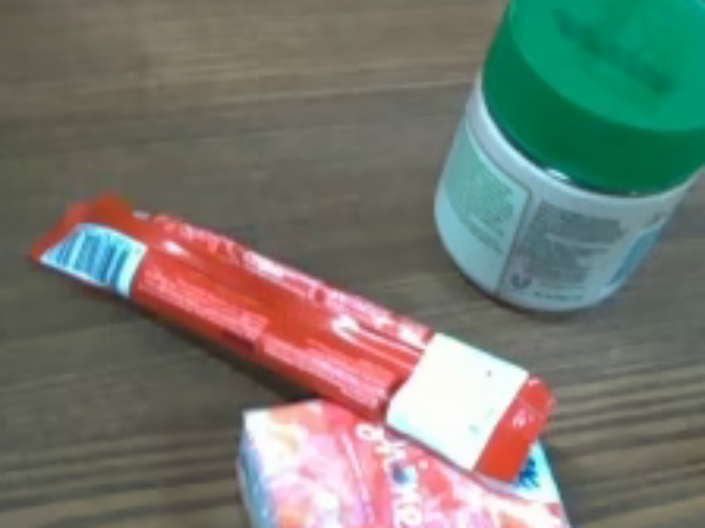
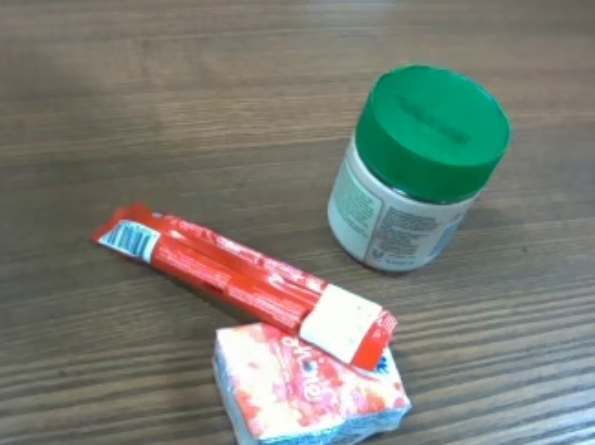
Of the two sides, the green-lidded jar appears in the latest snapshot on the right.
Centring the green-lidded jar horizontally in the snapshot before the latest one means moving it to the left.
